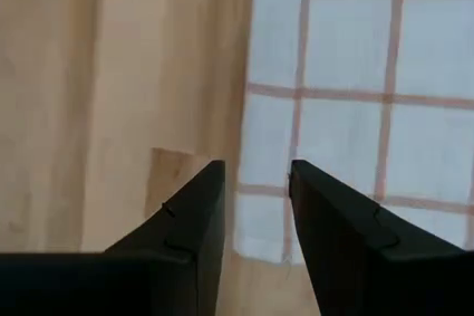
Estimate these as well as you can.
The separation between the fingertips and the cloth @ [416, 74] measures 0.149 m.
